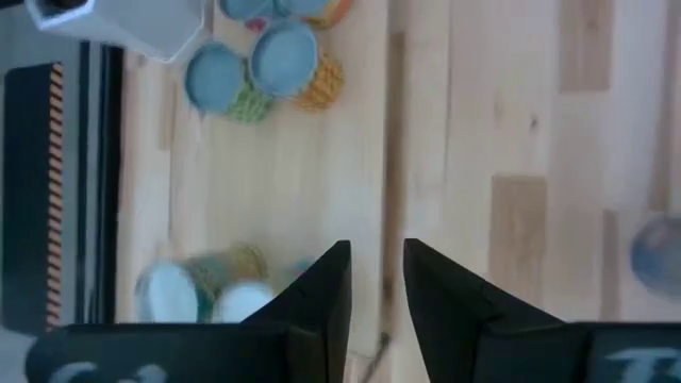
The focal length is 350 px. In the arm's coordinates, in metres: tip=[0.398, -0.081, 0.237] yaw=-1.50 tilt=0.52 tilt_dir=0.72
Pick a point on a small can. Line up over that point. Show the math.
Small can: pixel (181, 286)
Going straight down, the gripper lands at: (436, 227)
Offset right in the picture: about -0.186 m
Offset up in the picture: about -0.044 m
Picture right, in the arm's axes = (cos(yaw), sin(yaw)) = (cos(-1.50), sin(-1.50)) = (0.071, -0.997)
Picture up, in the arm's axes = (-sin(yaw), cos(yaw)) = (0.997, 0.071)
Move = offset right * picture right + offset up * picture up = -0.186 * (0.071, -0.997) + (-0.044) * (0.997, 0.071) = (-0.057, 0.182) m
Goal = tip + move = (0.398, -0.081) + (-0.057, 0.182) = (0.341, 0.101) m
Length of the move = sqrt((-0.057)^2 + 0.182^2) = 0.191 m
Lined up before moving (within 0.02 m)? 0.191 >= 0.02, so no
